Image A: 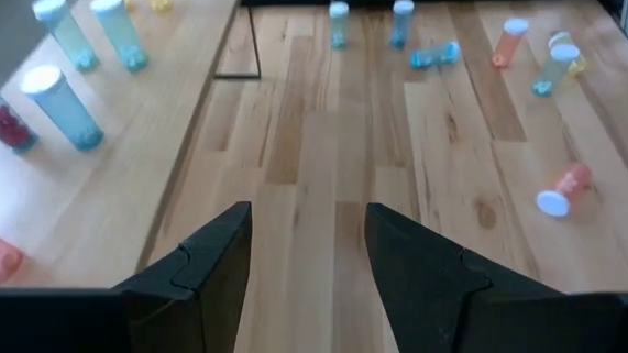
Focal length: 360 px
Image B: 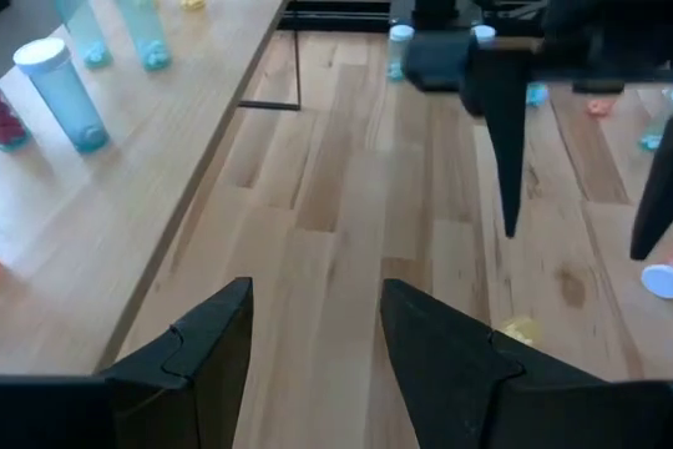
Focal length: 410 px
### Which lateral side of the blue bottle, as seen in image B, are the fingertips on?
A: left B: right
B

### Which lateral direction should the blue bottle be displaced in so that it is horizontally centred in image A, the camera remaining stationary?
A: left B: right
B

